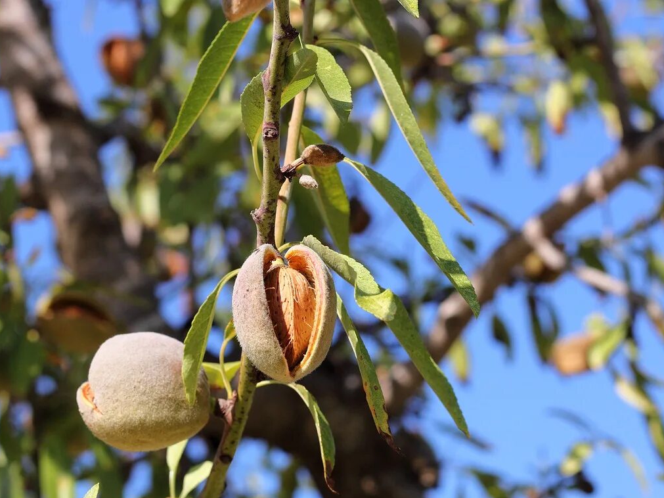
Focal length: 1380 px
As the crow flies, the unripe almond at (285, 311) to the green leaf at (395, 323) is 3.3cm.
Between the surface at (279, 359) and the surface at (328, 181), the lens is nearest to the surface at (279, 359).
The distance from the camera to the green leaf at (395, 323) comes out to 40.1cm.
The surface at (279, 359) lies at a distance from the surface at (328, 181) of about 9.8cm.
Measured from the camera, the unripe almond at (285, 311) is 39.0cm away.
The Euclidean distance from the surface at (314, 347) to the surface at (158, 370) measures 6.6cm.
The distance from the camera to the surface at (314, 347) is 38.2cm.
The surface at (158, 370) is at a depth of 42.5cm.
